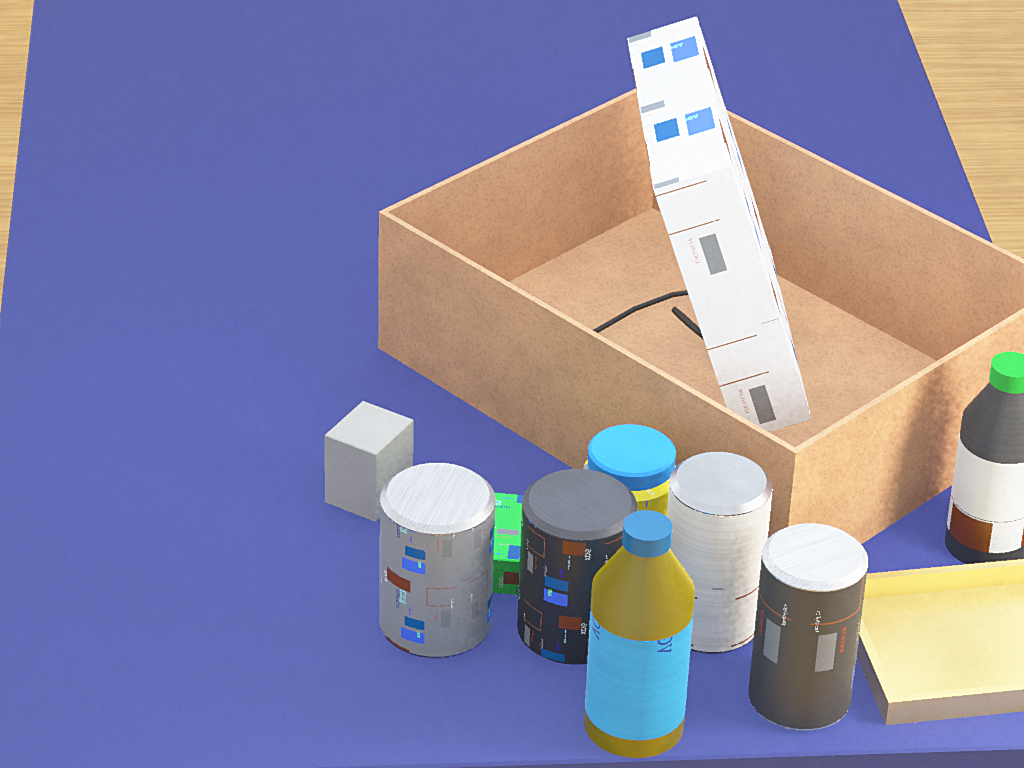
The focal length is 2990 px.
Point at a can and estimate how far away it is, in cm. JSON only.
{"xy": [807, 626], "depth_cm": 185.2}
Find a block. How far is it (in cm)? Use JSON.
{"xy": [366, 457], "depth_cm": 204.2}
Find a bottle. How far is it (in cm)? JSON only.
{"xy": [990, 470], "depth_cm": 200.1}
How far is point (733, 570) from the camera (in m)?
1.922
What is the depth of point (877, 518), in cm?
206.7
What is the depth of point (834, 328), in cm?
227.8
